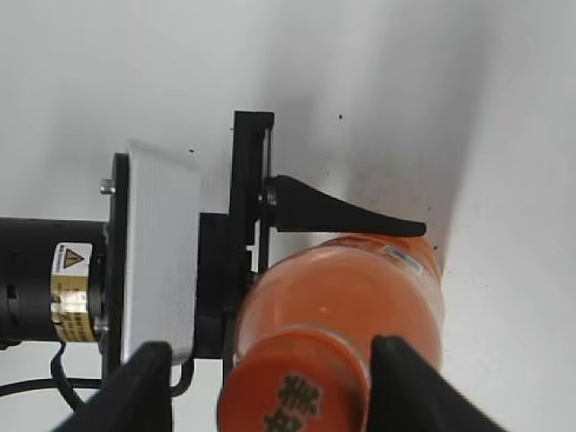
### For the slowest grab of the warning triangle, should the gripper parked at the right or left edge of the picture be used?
Right.

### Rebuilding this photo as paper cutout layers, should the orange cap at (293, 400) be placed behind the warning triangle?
No.

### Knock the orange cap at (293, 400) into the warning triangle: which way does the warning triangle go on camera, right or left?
Left.

